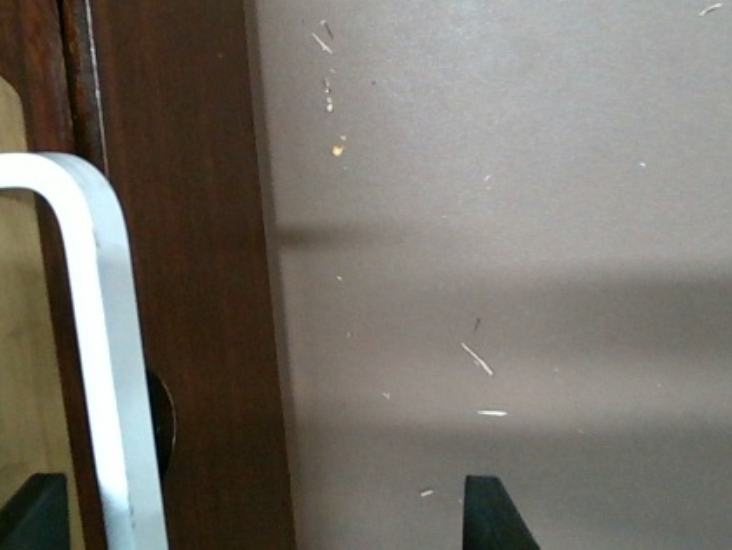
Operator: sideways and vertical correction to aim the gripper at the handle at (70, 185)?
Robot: Shift 1.5 in left and 2.9 in up.
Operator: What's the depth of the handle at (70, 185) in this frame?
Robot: I'd estimate 5.4 in.
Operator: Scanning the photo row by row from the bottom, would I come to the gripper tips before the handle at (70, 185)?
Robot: Yes.
